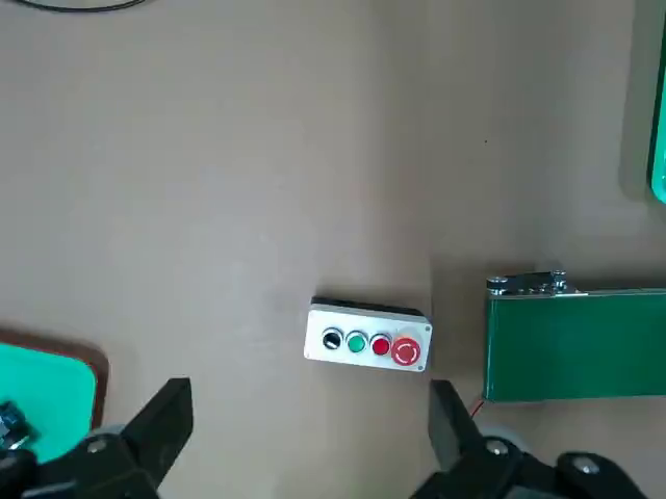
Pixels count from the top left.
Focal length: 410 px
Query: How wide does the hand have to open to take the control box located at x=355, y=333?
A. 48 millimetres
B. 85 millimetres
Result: B
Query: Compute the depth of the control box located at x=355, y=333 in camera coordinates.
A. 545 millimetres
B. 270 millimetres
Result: A
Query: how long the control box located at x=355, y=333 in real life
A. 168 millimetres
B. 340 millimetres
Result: A
